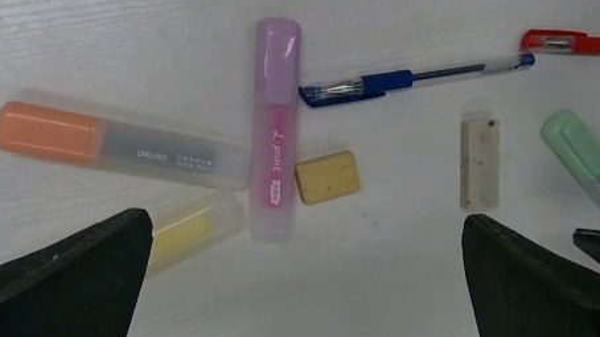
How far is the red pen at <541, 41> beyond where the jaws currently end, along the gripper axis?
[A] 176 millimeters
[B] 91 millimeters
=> [A]
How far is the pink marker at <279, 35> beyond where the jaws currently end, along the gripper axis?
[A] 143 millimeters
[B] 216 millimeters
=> [A]
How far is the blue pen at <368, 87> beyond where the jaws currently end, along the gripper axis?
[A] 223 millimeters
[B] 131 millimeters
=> [B]
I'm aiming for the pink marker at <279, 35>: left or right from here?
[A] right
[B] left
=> [B]
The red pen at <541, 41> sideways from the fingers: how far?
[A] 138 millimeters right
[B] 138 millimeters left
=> [A]
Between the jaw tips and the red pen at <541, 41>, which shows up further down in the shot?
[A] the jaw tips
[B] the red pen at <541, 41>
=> [A]
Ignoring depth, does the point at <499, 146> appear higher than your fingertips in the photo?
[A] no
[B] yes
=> [B]
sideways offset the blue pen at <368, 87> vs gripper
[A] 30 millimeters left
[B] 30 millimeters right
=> [B]
